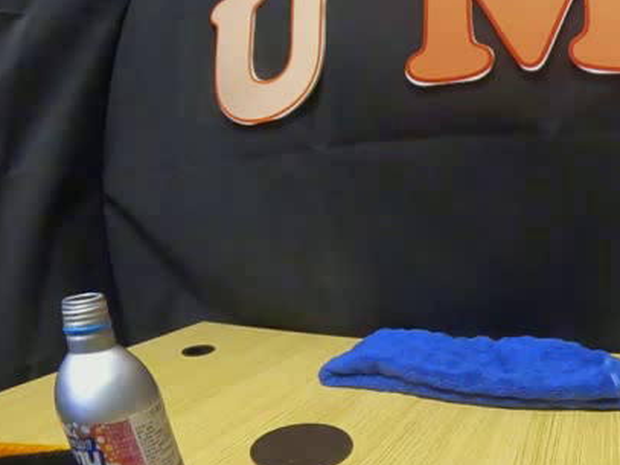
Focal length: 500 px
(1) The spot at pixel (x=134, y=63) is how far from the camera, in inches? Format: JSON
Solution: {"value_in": 38.8}
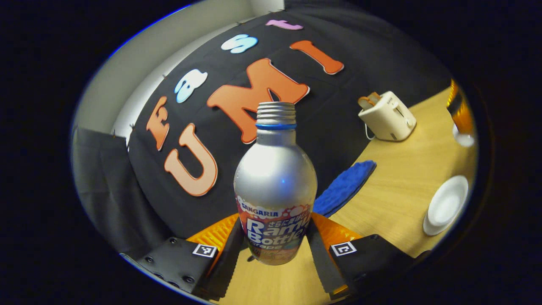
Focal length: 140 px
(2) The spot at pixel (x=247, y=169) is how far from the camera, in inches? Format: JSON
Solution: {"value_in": 3.4}
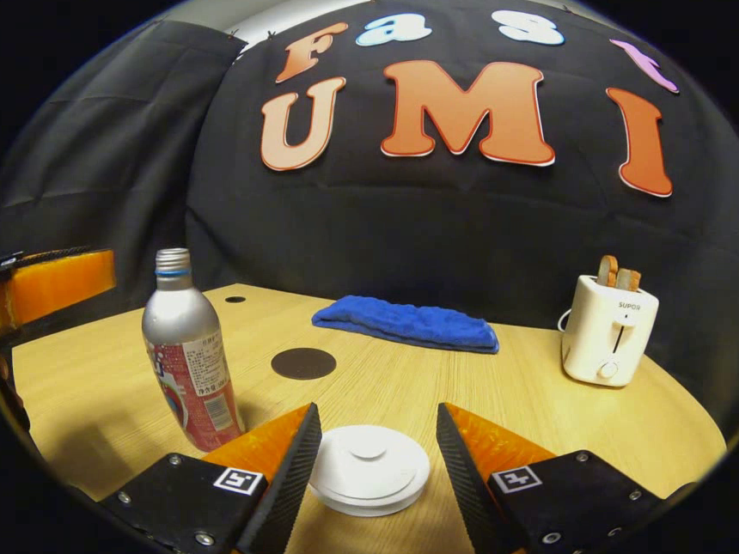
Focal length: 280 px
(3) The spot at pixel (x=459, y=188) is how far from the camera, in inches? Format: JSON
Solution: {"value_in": 20.5}
